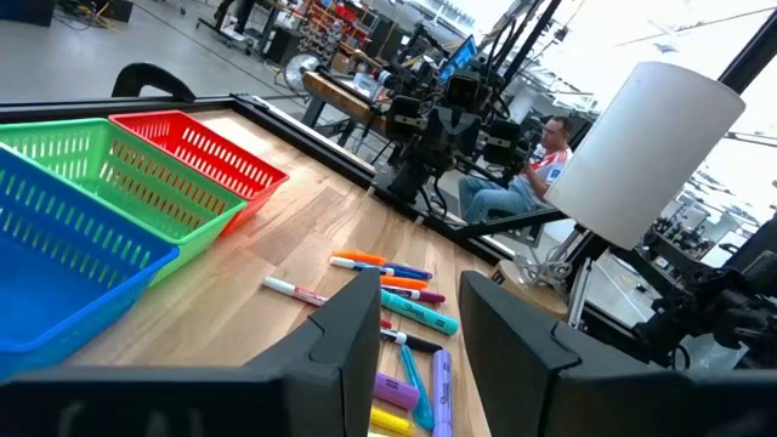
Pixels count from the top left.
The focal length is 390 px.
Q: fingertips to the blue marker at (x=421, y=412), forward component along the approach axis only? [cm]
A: 15.7 centimeters
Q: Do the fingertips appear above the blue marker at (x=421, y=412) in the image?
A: yes
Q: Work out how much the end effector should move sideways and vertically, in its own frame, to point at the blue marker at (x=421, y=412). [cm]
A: right: 1.5 centimeters, then down: 20.6 centimeters
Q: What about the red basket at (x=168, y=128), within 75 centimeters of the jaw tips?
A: yes
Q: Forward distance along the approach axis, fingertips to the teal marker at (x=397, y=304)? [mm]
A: 292 millimeters
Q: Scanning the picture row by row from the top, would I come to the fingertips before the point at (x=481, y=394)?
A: yes
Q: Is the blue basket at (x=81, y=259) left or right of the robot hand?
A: left
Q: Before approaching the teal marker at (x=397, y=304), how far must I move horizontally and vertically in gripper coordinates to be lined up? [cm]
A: left: 0.4 centimeters, then down: 18.5 centimeters
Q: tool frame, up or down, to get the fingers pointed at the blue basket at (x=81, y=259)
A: down
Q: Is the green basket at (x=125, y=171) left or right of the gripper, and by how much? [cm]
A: left: 25.9 centimeters
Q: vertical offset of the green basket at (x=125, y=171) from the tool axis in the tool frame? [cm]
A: down: 2.5 centimeters
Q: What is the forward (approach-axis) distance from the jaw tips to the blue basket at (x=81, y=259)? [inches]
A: 5.7 inches
